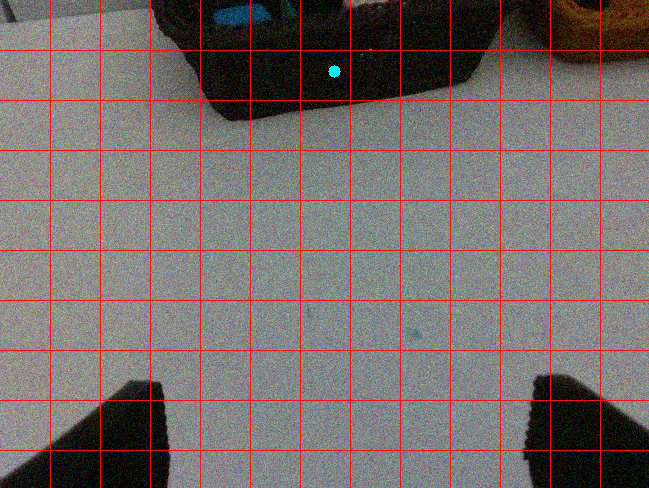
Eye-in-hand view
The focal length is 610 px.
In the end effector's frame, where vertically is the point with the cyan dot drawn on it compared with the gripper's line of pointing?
0.009 m up.
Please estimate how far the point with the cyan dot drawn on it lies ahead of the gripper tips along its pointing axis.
Roughly 0.427 m.
